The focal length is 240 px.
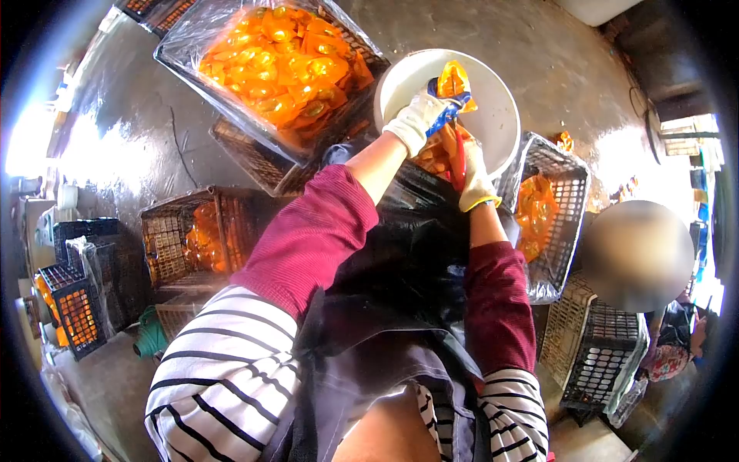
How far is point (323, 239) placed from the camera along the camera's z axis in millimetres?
250

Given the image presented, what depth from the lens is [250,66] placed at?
40.2 cm

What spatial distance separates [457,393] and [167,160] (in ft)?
4.148

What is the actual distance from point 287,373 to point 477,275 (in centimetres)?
27.9

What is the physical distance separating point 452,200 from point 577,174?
602 mm

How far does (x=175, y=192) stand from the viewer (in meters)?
0.774

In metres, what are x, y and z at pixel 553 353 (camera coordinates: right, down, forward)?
(0.815, 0.574, 0.705)

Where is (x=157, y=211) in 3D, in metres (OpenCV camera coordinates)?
(-0.838, -0.054, 0.643)

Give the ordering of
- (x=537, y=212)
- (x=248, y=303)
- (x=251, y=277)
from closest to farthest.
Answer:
(x=248, y=303)
(x=251, y=277)
(x=537, y=212)

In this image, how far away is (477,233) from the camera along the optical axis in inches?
12.99

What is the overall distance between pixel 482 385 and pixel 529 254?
66.5cm

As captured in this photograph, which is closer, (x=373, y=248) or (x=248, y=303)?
(x=248, y=303)

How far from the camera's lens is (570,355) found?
581mm

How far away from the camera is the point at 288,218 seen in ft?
0.846

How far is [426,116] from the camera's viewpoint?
11.94 inches

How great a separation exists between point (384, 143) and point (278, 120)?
0.916ft

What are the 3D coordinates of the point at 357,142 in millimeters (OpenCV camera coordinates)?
(-21, -127, 350)

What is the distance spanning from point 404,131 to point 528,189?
2.019ft

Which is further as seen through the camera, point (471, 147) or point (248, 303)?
point (471, 147)

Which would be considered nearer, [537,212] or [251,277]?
[251,277]

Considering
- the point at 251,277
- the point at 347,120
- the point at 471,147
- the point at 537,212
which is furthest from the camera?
the point at 537,212

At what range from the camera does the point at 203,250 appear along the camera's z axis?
753 mm

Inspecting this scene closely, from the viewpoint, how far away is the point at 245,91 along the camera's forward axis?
1.427ft
